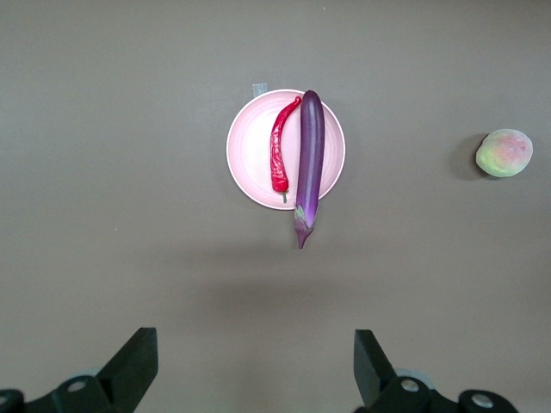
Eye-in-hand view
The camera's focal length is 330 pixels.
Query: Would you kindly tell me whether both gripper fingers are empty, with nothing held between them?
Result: Yes, nothing is held between the gripper fingers.
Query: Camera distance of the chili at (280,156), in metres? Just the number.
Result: 0.551
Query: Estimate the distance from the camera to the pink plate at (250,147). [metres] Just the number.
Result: 0.562
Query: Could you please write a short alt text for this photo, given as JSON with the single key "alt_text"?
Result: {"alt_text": "Overhead view of a pink plate holding a red chili pepper and a purple eggplant, with a peach off to the right and two dark gripper fingers at the bottom."}
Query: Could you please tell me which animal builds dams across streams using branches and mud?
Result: The beaver builds dams across streams using branches and mud.
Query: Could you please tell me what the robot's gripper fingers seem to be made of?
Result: They seem to be made of a dark, matte material, possibly black plastic or coated metal.
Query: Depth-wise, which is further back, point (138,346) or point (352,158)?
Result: point (352,158)
